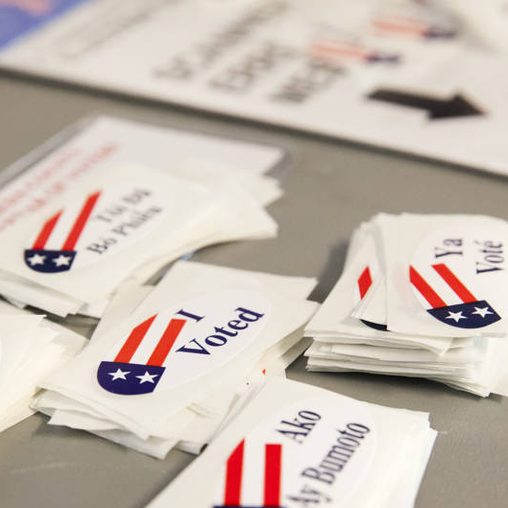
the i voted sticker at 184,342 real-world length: 0.045 meters
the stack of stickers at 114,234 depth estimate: 0.373 meters
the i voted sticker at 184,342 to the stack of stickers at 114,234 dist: 0.049 meters
